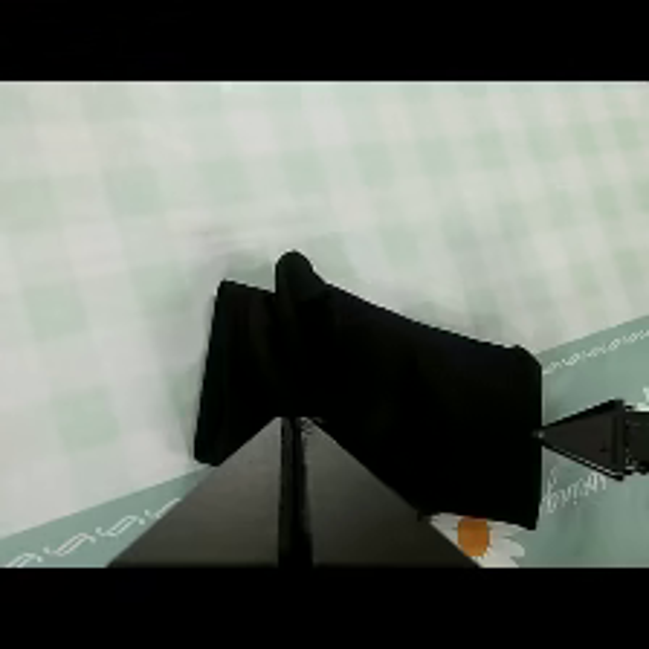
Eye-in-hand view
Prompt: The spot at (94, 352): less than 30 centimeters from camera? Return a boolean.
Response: false

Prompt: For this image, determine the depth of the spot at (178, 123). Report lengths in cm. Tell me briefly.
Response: I'd estimate 54.9 centimeters.

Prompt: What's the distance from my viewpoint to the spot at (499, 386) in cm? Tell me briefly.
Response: I'd estimate 62.7 centimeters.

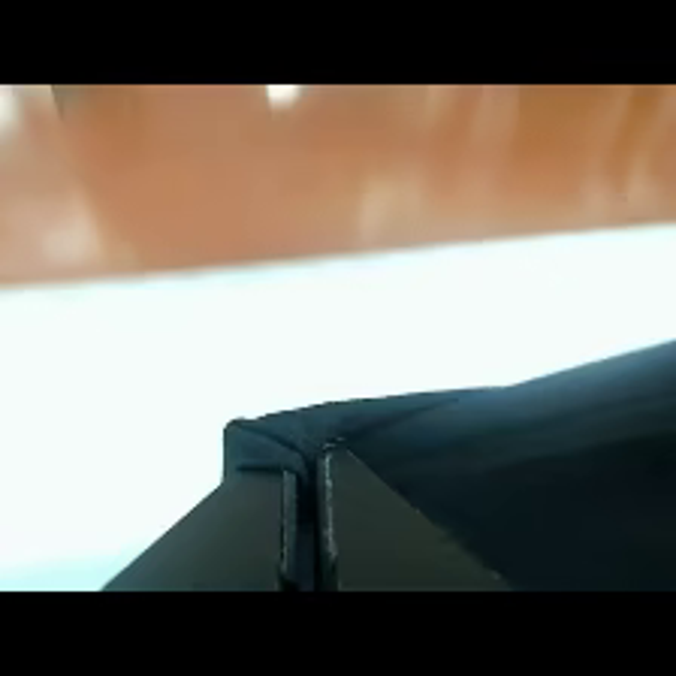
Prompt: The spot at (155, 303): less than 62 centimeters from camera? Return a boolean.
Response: false

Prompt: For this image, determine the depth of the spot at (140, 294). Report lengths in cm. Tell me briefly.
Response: I'd estimate 85.7 centimeters.

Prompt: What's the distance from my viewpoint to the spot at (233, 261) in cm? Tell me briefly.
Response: I'd estimate 89.0 centimeters.

